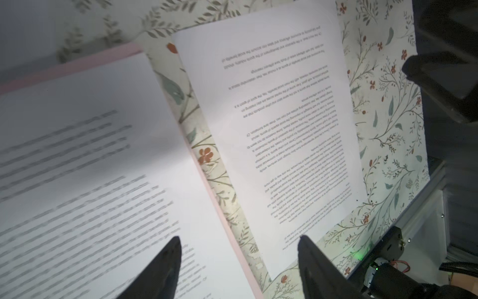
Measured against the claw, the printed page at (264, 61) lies right.
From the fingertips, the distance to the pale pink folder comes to 16 cm.
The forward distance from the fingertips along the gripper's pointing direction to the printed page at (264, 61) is 15 cm.
